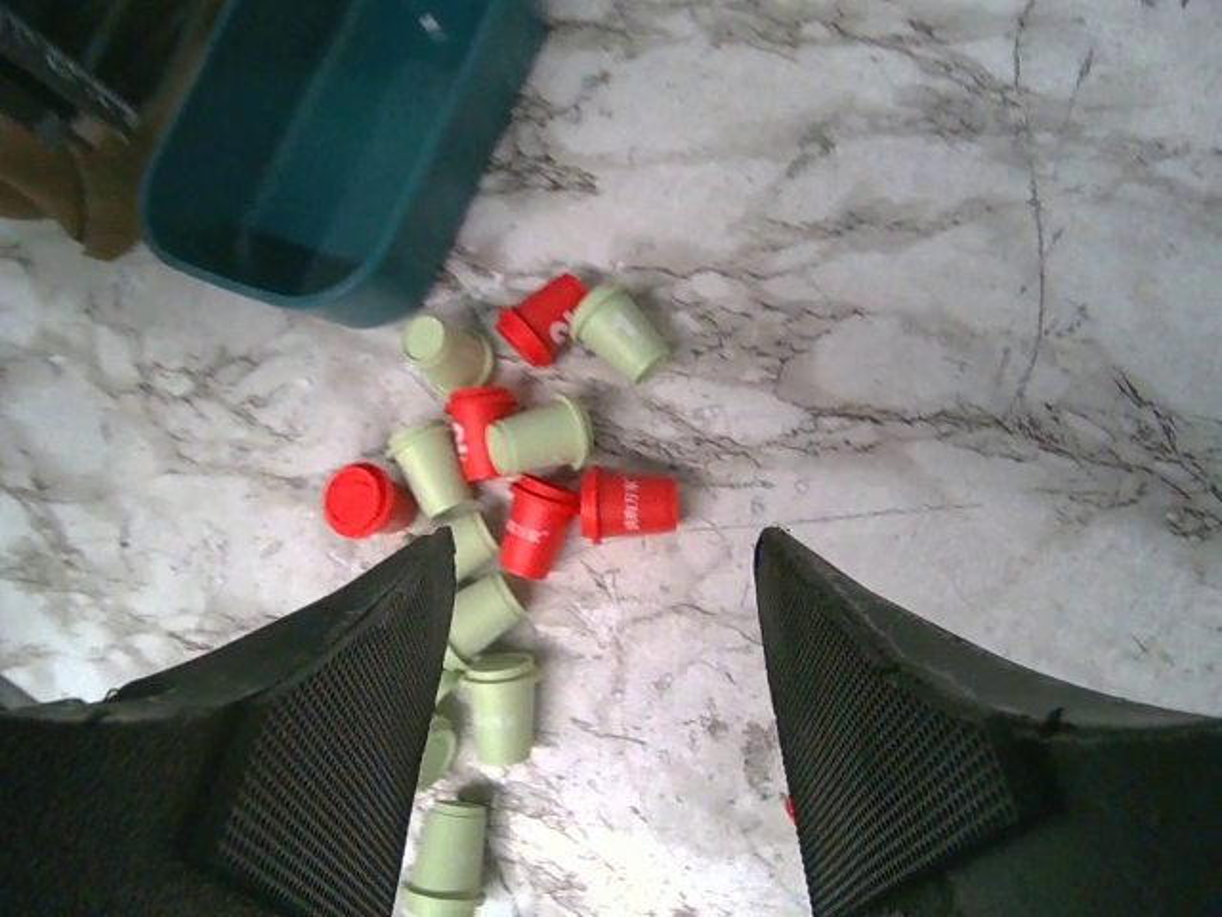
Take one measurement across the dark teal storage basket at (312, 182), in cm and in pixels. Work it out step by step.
Actual span ≈ 16.3 cm
Edge pixels: (203, 66), (475, 189)
Span in the image = √((475 - 203)² + (189 - 66)²) = 299 px
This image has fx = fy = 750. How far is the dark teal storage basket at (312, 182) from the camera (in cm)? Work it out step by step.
Distance from the camera = focal length × actual span / span in the image = 750 × 16.3 / 299 = 40.9 cm
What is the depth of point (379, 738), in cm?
10.2
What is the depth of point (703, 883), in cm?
31.9
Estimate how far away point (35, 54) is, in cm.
22.1
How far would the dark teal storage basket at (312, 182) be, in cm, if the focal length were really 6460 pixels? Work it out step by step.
Distance from the camera = focal length × actual span / span in the image = 6460 × 16.3 / 299 = 352.2 cm
